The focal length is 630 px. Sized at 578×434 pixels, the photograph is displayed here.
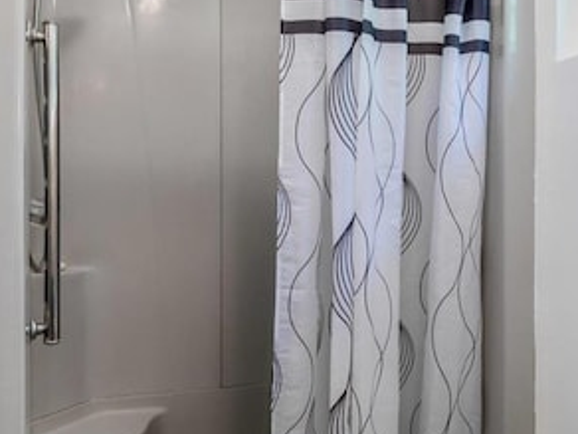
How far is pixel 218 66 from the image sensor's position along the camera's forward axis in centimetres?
204

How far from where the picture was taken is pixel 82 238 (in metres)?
1.92

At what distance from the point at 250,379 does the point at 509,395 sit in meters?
0.94

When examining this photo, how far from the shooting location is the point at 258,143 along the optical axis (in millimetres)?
2074

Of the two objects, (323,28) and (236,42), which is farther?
(236,42)

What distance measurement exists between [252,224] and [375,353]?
2.88ft

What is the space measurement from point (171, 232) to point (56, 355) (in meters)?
0.49

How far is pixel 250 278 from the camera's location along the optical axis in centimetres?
206

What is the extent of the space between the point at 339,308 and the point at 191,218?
0.86 meters

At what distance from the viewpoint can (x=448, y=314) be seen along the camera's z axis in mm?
1351

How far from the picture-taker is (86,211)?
1.92 metres

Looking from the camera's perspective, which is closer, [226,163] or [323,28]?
[323,28]

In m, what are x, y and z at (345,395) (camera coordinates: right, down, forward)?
(0.12, 0.37, 1.29)

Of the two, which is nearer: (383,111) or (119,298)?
(383,111)

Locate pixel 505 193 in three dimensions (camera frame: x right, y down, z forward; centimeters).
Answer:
(47, -5, 135)

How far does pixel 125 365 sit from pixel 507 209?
1.24 meters

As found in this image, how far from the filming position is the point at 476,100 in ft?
4.49

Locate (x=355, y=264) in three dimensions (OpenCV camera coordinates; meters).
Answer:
(0.14, 0.10, 1.28)

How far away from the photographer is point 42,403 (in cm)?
178

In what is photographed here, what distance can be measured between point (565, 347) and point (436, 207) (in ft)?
1.31

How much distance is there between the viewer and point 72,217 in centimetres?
191
